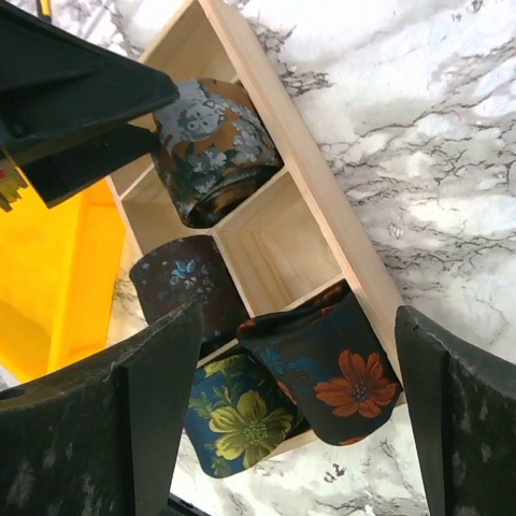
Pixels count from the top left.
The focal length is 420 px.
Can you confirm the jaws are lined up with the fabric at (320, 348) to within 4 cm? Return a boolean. false
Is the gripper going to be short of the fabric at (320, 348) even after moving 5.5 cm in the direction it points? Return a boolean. false
